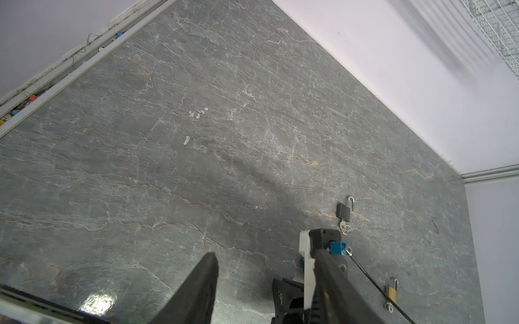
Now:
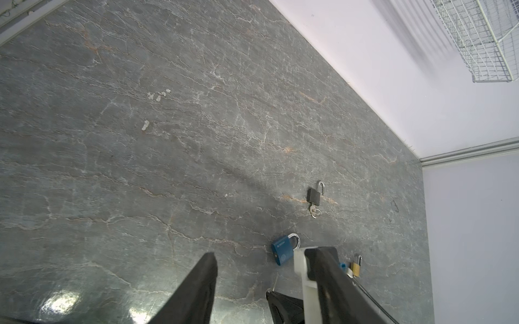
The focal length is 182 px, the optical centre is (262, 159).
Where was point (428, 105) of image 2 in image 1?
[469, 116]
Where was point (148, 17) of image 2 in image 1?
[191, 46]
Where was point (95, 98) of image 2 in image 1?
[147, 117]
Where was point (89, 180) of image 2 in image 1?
[140, 189]
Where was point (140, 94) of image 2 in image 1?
[182, 113]
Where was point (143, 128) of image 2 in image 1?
[184, 143]
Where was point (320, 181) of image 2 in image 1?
[350, 196]
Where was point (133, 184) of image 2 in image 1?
[175, 193]
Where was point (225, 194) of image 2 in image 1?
[256, 206]
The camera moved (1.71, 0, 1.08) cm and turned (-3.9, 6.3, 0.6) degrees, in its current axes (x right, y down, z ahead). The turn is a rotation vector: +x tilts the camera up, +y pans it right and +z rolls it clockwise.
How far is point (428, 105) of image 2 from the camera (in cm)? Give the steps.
In image 1: (469, 116)
Lens distortion: small
Corrected for the turn = (469, 116) rotated by (3.9, -6.3, -0.6) degrees = (431, 106)
Shift in x = 431 − 428 = 3 px, too small to triangulate
Depth ≈ 64.7 cm
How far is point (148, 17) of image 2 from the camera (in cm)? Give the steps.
In image 1: (191, 46)
Lens distortion: small, but non-square pixels can throw off triangulation
Depth ≈ 31.8 cm
